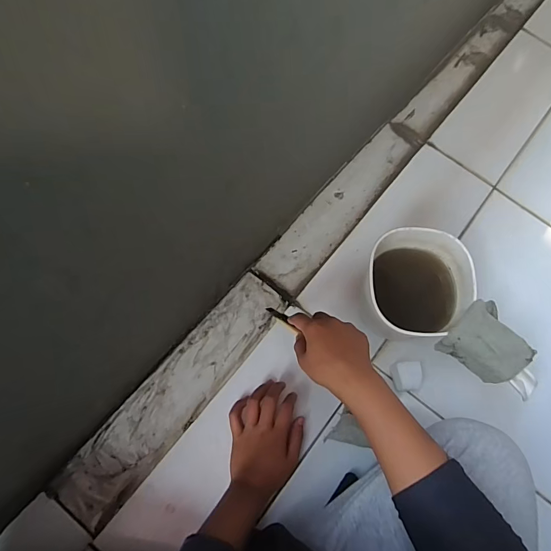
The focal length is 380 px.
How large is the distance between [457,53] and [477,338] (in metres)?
0.65

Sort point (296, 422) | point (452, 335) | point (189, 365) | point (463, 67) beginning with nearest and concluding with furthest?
point (452, 335)
point (296, 422)
point (189, 365)
point (463, 67)

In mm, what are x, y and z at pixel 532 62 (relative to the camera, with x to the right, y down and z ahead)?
(536, -442, 771)

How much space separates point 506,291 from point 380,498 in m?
0.42

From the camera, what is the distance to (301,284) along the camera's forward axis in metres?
0.61

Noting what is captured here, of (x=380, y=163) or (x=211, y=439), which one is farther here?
(x=380, y=163)

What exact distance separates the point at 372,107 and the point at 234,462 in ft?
2.19

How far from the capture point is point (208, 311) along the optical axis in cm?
59.6

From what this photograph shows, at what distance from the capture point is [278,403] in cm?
51.0

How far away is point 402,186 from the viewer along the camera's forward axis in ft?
2.17

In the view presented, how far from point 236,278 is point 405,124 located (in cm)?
43.8

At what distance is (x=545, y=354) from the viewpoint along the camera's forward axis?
0.59 meters

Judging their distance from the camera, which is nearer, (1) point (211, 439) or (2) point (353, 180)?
(1) point (211, 439)

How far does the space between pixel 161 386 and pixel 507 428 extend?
0.53 meters

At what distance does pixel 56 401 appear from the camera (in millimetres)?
433

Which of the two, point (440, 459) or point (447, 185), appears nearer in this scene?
point (440, 459)

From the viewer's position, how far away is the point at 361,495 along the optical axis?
398 millimetres

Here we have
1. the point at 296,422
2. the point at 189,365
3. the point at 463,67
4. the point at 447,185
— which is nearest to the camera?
the point at 296,422

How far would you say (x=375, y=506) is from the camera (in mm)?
380

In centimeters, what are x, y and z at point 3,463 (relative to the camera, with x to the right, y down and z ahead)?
(-27.2, 19.1, 40.5)

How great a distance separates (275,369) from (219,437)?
118 millimetres

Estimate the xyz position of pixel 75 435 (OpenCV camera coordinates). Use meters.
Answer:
(-0.239, 0.194, 0.478)

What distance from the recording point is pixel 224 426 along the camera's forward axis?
1.725 feet
